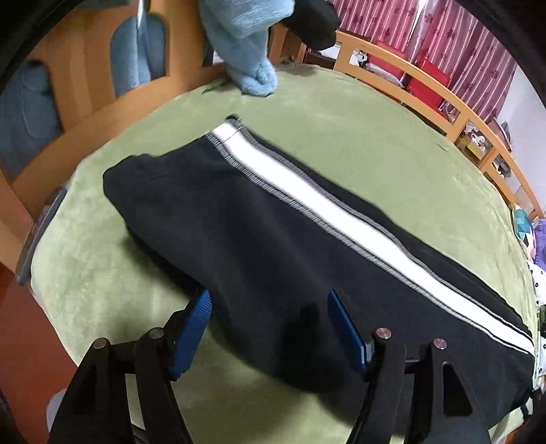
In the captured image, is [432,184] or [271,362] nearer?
[271,362]

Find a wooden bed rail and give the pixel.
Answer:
(426, 89)

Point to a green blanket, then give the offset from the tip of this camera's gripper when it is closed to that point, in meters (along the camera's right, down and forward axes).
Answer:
(375, 143), offset (0.244, -0.250, 0.276)

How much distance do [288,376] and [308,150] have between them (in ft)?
1.03

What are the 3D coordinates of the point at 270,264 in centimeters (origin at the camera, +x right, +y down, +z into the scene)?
(0.1, 2.2, 17.1)

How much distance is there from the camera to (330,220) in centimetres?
22.5

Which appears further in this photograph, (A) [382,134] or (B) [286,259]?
(A) [382,134]

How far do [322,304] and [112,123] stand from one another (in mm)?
439

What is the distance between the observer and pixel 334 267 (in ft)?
0.65

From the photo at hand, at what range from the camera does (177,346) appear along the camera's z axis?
0.07m

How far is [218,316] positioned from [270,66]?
54.1cm

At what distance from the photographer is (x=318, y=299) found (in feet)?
0.53

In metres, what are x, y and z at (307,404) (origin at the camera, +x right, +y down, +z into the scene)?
(0.031, 0.137, 0.131)

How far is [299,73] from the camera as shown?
0.65 metres

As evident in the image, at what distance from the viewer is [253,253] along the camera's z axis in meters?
0.17

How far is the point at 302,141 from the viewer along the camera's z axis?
0.34 meters

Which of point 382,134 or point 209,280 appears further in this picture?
point 382,134

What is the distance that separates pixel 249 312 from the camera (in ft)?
0.51

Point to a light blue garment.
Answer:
(246,51)

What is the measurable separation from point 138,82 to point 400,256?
21.20 inches
